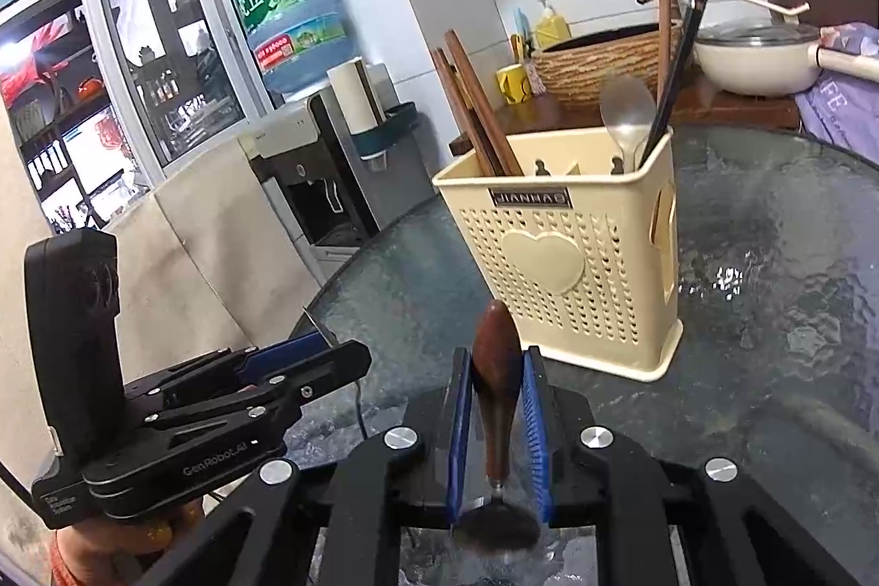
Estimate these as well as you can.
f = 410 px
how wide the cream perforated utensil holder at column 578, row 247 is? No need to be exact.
5 in
